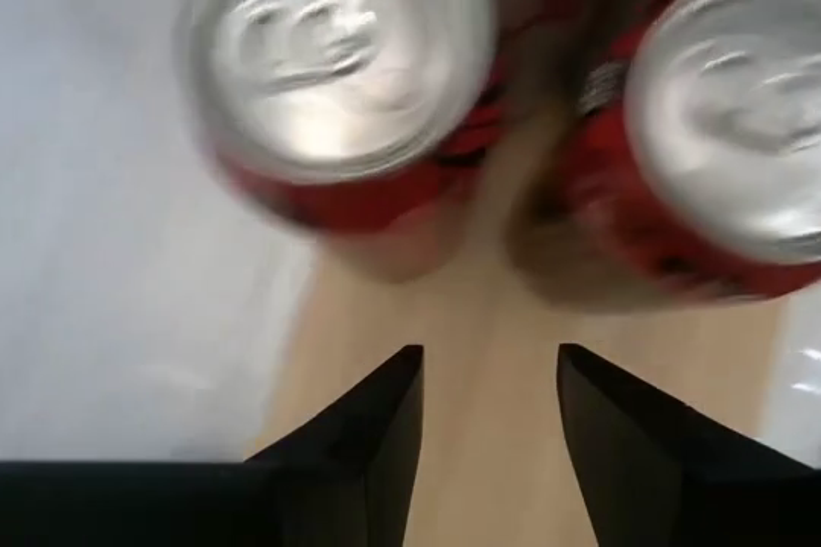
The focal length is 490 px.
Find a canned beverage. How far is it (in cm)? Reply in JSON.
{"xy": [351, 114], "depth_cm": 8.4}
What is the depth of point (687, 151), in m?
0.085
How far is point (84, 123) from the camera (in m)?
0.257
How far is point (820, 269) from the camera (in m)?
0.091
